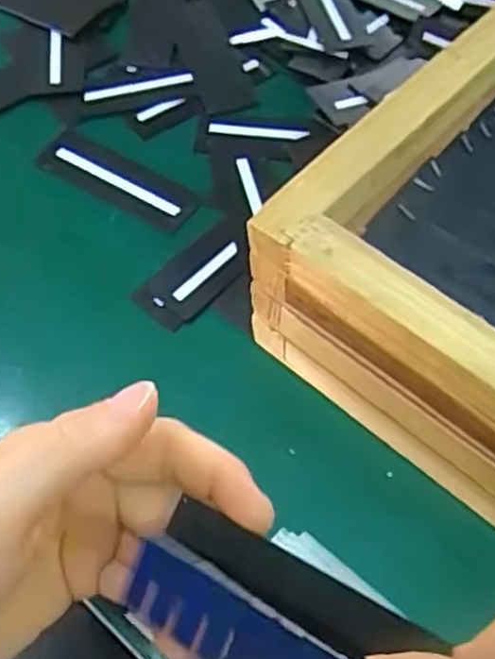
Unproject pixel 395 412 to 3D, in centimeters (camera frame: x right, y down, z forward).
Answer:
(6.0, 3.4, 27.7)

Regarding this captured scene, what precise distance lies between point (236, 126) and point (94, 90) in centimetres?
8.5

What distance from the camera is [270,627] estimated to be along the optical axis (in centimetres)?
17.1

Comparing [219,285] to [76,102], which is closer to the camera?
[219,285]

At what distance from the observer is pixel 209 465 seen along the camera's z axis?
20.2cm

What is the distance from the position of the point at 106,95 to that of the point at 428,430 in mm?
279

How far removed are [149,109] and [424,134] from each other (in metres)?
0.189

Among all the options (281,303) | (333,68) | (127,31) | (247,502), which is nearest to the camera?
(247,502)

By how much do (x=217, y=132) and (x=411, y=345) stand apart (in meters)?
0.224

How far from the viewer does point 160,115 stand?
1.382ft

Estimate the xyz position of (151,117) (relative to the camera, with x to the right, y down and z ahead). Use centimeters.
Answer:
(-5.3, -11.7, 42.1)

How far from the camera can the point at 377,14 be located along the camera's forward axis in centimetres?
45.9

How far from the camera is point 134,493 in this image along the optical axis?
0.217 meters

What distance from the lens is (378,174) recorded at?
0.274m

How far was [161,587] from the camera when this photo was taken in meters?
0.187

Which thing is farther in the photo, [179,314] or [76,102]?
[76,102]

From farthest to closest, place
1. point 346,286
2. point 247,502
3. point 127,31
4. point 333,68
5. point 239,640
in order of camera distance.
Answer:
point 127,31 > point 333,68 > point 346,286 > point 247,502 > point 239,640

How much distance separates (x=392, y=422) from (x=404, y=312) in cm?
6.9

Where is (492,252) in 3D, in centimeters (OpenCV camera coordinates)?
(9.1, -2.8, 26.1)

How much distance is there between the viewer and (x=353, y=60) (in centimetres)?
42.5

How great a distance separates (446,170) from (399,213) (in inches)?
1.19

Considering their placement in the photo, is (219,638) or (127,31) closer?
(219,638)

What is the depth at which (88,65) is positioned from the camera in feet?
1.466
